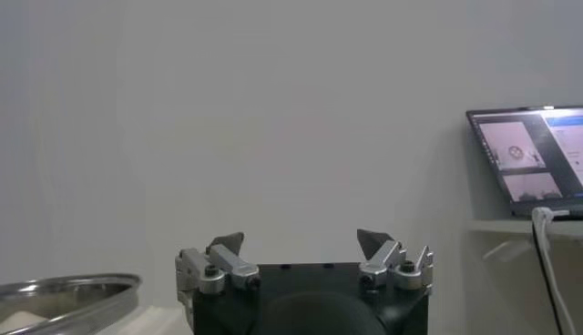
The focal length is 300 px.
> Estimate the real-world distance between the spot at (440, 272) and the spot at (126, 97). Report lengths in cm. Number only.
78
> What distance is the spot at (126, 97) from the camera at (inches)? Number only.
25
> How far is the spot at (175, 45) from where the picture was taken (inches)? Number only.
26
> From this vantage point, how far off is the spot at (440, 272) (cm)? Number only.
66
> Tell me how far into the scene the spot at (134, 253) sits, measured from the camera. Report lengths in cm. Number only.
61
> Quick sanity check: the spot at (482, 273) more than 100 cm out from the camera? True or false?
False.
